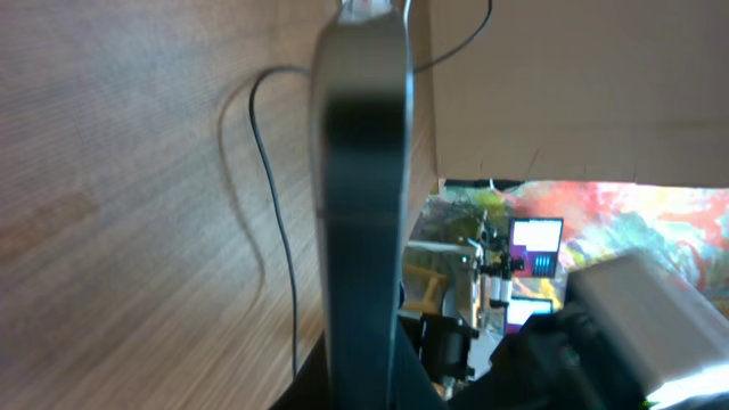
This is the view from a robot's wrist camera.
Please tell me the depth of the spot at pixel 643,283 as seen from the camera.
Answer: 0.100 metres.
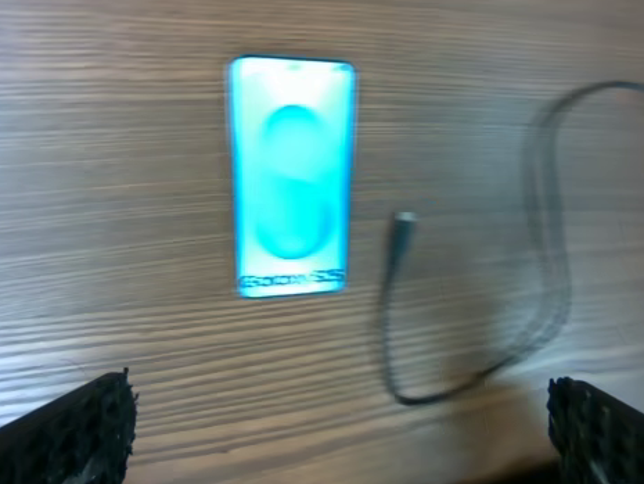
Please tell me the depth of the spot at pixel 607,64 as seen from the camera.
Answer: 0.321 metres.
